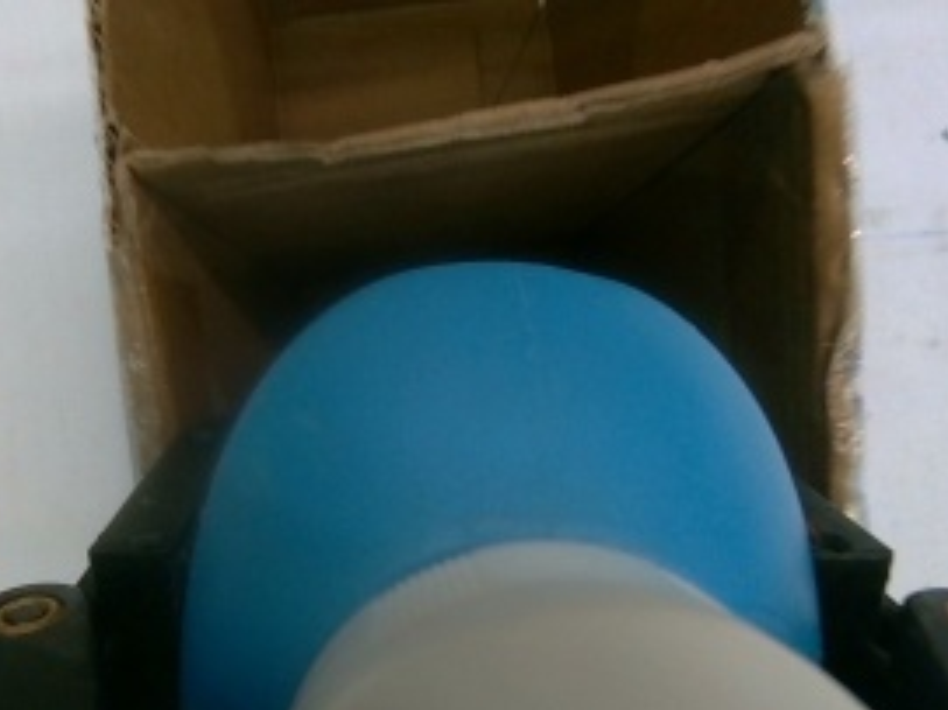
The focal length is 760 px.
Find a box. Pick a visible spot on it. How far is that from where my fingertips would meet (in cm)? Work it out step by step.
Where the fingertips would meet: pixel (443, 471), depth ≈ 11.4 cm
Box: pixel (575, 183), depth ≈ 14.2 cm
Ahead = object depth − fingertip depth = 14.2 − 11.4 = 2.8 cm
Right of the fingertips ≈ 2.7 cm
Down from the fingertips ≈ -5.2 cm
Straight-line distance = √(ahead² + right² + down²) = √(2.8² + 2.7² + (-5.2)²) = 6.5 cm
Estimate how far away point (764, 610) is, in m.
0.078
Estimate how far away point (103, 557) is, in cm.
8.2
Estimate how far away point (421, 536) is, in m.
0.075
